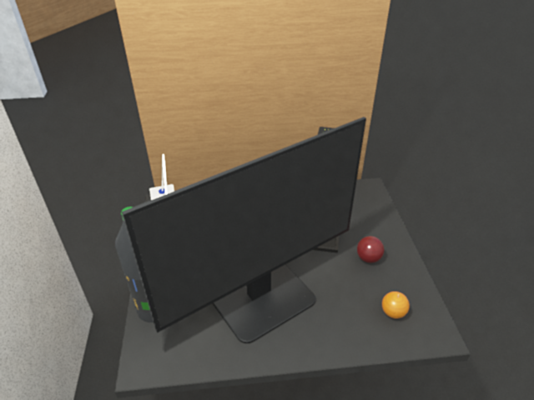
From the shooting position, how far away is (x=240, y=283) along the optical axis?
3.254 feet

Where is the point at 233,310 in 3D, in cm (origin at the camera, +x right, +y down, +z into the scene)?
(-8.1, 26.4, 105.7)

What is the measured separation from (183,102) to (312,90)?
425mm

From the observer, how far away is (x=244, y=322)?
1030 mm

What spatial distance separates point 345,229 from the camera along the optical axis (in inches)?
44.49

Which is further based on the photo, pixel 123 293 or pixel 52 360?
pixel 123 293

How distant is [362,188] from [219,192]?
2.438ft

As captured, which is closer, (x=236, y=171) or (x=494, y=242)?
(x=236, y=171)

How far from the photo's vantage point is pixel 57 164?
258.7 centimetres

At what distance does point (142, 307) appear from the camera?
1.009m

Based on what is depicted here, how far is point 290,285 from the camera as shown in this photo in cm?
111.4

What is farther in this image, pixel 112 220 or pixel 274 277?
pixel 112 220

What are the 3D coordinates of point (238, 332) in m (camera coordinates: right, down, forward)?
(-0.066, 0.303, 1.011)

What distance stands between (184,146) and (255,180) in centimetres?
77.5

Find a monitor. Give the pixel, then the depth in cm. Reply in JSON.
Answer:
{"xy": [246, 233], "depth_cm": 90.8}

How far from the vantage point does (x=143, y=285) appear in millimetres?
817

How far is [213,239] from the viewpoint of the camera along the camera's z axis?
33.80 inches

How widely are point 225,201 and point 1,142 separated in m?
0.723
